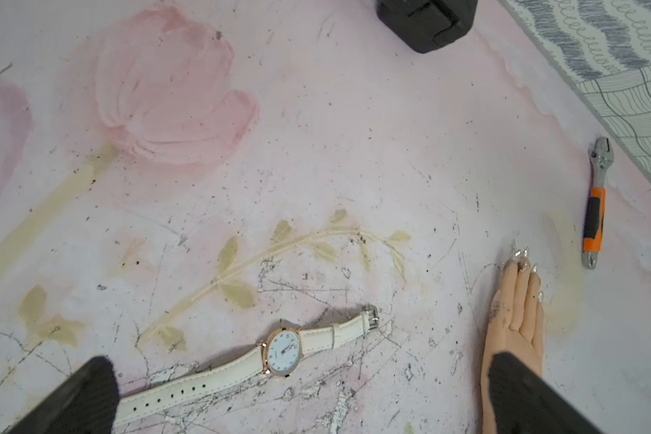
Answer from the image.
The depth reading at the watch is two hundred eighty-four millimetres.
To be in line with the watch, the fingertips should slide ten millimetres to the left.
